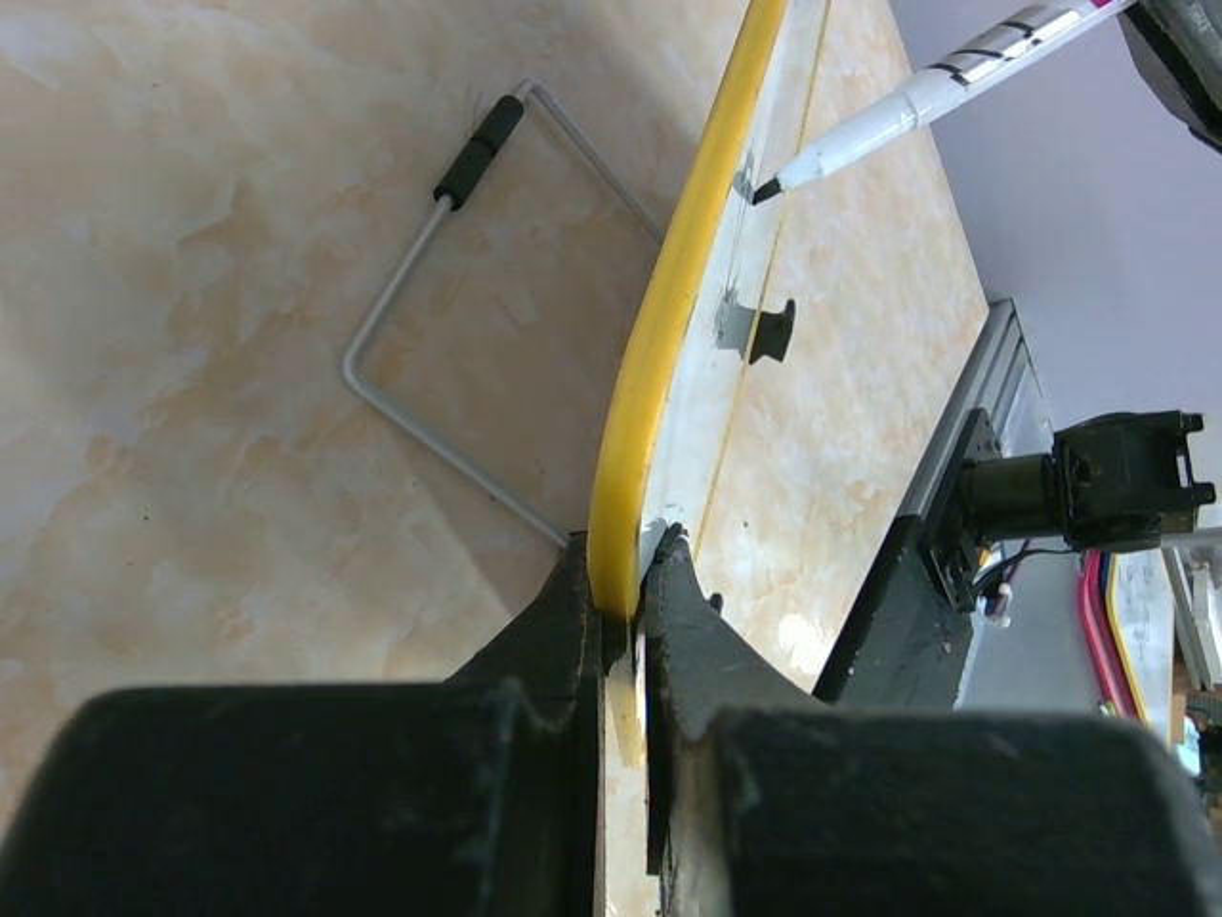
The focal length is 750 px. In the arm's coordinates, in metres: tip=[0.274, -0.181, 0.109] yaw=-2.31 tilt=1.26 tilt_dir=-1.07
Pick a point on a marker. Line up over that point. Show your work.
Marker: pixel (1033, 33)
Where the gripper would land: (388, 584)
Error right in the image ≈ 0.036 m
Error up in the image ≈ 0.100 m
Image right, in the arm's axes = (cos(yaw), sin(yaw)) = (cos(-2.31), sin(-2.31)) = (-0.674, -0.739)
Image up, in the arm's axes = (-sin(yaw), cos(yaw)) = (0.739, -0.674)
Move = error right * image right + error up * image up = 0.036 * (-0.674, -0.739) + 0.100 * (0.739, -0.674) = (0.050, -0.094) m
Target = tip + move = (0.274, -0.181) + (0.050, -0.094) = (0.324, -0.275) m
Distance to move = sqrt(0.050^2 + (-0.094)^2) = 0.106 m
Lined up to begin with (within 0.02 m)? 0.106 >= 0.02, so no
